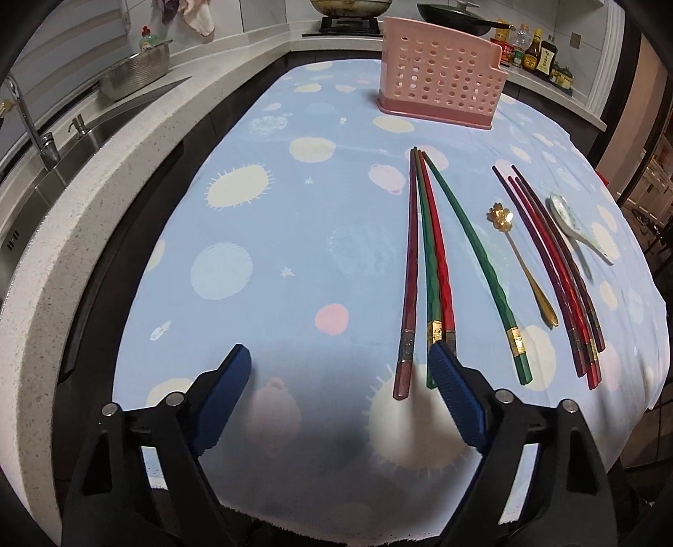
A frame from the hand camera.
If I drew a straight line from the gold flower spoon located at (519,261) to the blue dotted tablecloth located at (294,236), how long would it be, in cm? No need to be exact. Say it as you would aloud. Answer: Eighteen centimetres.
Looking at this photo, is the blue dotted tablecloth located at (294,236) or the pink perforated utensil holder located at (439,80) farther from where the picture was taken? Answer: The pink perforated utensil holder.
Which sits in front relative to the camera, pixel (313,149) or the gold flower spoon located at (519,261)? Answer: The gold flower spoon located at (519,261).
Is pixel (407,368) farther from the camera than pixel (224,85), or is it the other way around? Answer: Pixel (224,85).
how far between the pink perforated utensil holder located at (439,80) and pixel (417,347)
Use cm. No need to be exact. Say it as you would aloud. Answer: Thirty-three centimetres.
